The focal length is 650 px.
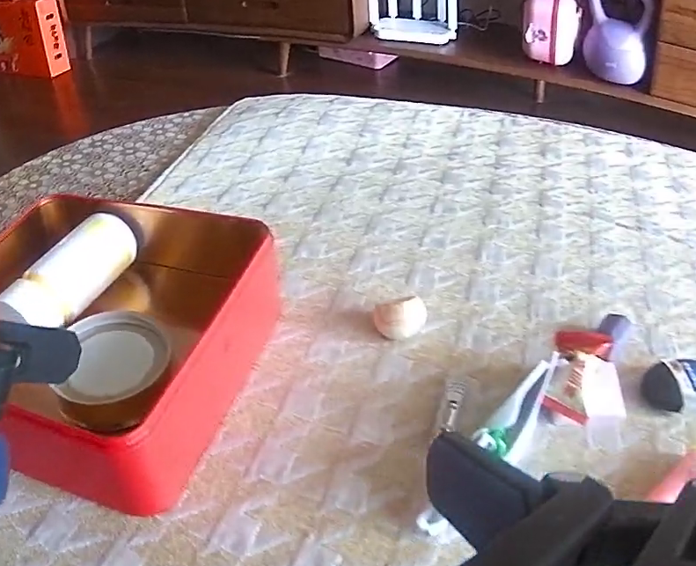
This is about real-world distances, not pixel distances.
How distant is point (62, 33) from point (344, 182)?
6.675 ft

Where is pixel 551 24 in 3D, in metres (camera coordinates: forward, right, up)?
(1.544, 0.545, 0.652)

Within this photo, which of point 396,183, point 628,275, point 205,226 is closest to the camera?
point 205,226

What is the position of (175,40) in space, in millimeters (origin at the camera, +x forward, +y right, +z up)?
(2320, -631, 928)

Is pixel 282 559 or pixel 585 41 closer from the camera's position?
pixel 282 559

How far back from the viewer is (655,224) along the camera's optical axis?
0.506 metres

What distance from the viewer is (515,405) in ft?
1.071

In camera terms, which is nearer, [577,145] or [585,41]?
[577,145]

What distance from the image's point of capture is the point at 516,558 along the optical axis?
72 mm

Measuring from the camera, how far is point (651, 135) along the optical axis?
1602mm

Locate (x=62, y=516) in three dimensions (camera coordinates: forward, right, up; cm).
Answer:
(30.3, -14.4, -12.3)

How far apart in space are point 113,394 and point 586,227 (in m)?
0.375

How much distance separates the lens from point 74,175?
1.959 ft

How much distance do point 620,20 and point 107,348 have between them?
1597 millimetres

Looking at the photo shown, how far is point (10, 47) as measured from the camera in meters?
2.136

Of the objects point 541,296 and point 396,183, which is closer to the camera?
point 541,296

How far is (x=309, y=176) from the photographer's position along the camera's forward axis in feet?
1.859

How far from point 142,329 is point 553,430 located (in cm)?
24.7

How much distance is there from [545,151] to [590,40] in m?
1.164

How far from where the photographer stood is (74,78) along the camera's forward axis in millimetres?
2124

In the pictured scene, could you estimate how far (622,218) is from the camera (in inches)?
20.23

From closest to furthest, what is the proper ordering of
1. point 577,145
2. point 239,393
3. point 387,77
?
point 239,393 < point 577,145 < point 387,77

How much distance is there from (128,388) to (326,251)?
19.5 centimetres
